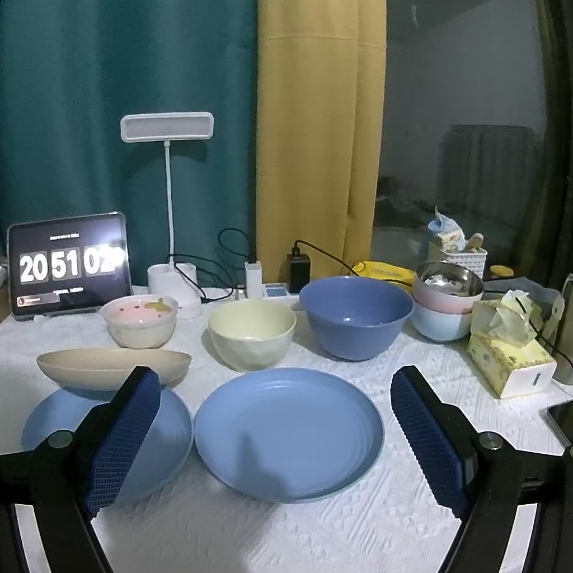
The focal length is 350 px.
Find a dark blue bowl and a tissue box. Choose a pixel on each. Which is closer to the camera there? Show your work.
Dark blue bowl: pixel (358, 334), depth ≈ 41.8 cm
Tissue box: pixel (514, 372), depth ≈ 34.1 cm
Depths: 34.1 < 41.8
Answer: tissue box
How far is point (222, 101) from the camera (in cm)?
57.5
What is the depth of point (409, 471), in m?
0.284
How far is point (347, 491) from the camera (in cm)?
27.0
